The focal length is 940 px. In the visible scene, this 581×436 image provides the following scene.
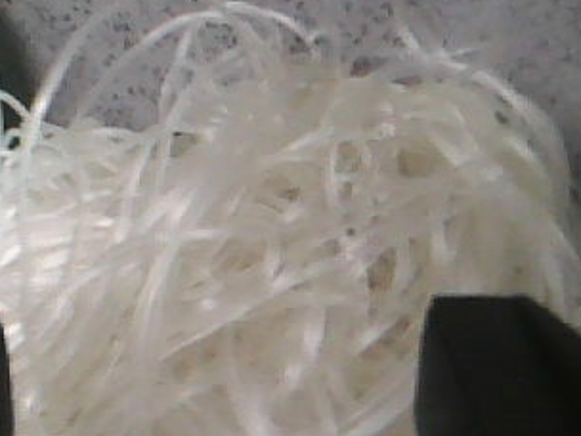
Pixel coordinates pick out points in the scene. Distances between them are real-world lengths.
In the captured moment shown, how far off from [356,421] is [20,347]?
0.06 m

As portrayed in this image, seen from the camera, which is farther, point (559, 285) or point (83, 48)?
point (83, 48)

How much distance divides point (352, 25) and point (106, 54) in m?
0.08

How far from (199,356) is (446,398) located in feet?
0.20

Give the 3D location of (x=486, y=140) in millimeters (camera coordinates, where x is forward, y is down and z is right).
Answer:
(170, -14, 34)

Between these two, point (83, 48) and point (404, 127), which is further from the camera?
point (83, 48)

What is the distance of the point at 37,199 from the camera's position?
7.15 inches

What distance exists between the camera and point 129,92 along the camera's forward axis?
0.956 ft

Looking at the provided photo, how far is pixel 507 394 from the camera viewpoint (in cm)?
9.3

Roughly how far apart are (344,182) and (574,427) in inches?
3.14

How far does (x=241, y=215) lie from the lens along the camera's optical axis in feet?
0.52

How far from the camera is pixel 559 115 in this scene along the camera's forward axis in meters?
0.28

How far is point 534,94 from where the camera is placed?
0.923ft

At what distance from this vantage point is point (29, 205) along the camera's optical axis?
18.1cm

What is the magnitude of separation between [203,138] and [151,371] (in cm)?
4.4

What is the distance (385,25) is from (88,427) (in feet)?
0.58

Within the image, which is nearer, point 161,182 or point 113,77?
point 161,182

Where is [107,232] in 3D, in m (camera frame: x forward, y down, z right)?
(0.166, 0.003, -0.032)

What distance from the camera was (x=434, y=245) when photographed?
159 mm

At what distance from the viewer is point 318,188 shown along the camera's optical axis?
16.3cm

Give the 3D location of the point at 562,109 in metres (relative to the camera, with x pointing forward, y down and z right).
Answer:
(0.279, -0.031, 0.078)
